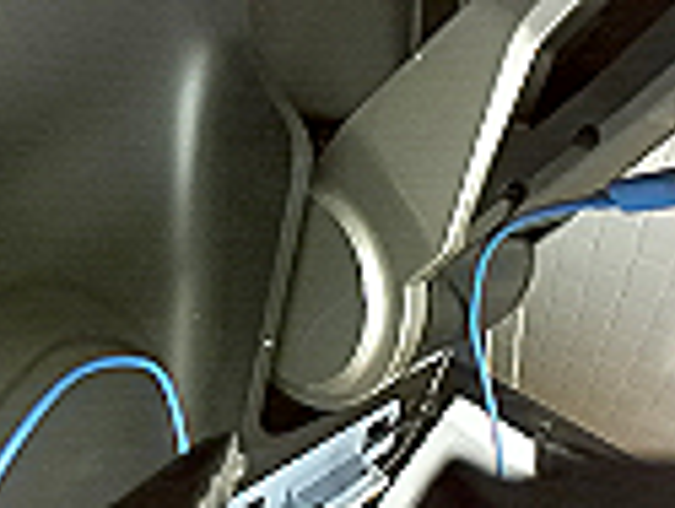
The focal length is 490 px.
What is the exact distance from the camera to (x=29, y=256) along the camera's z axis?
0.178m

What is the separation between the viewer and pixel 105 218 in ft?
0.647

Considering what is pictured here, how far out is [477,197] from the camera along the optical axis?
20.4 cm

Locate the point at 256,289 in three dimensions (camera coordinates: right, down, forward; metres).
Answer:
(-0.039, 0.017, 0.232)

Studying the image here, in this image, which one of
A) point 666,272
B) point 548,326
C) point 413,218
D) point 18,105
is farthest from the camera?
point 548,326

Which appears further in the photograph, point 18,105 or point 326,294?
point 326,294

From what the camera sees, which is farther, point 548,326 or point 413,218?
point 548,326

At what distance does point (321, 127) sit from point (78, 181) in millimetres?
176

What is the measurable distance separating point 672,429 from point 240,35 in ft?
5.583

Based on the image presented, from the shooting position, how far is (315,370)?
23.7cm

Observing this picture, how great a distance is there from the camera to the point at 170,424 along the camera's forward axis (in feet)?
0.808

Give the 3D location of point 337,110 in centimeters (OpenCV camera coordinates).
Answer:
(-0.1, -9.7, 33.4)

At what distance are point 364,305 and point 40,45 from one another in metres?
0.161

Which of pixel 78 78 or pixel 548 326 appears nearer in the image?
pixel 78 78

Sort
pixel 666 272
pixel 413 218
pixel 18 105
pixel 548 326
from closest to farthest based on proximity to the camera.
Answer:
pixel 18 105 < pixel 413 218 < pixel 666 272 < pixel 548 326

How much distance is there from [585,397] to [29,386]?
5.844ft

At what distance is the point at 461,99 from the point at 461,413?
850mm

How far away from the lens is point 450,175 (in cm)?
20.3

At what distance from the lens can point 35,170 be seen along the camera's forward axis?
6.79 inches

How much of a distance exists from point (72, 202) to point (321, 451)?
0.258m

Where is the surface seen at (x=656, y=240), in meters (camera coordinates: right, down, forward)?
(0.678, -0.028, 1.104)

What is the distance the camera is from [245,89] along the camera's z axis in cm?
21.4

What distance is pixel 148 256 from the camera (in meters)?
0.216
